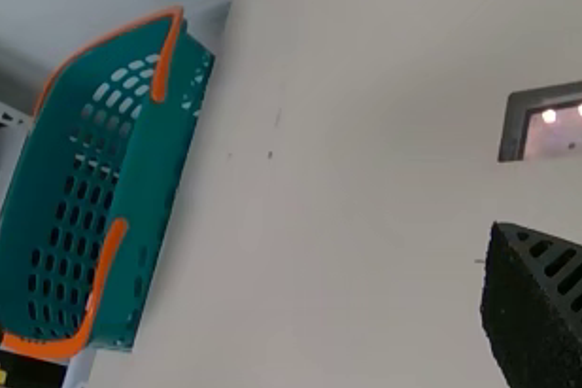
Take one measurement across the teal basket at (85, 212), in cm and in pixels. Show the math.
Actual size ≈ 39.6 cm
Edge pixels: (44, 358), (141, 21)
Size in pixels = √((141 - 44)² + (358 - 21)²) = 351 px
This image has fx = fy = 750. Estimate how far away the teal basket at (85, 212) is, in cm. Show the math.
Depth = focal length × actual size / size in pixels = 750 × 39.6 / 351 = 84.6 cm
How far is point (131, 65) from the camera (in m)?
0.925
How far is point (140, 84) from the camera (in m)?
0.954
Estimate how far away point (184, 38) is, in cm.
77.9
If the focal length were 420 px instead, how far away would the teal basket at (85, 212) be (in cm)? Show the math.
Depth = focal length × actual size / size in pixels = 420 × 39.6 / 351 = 47.4 cm
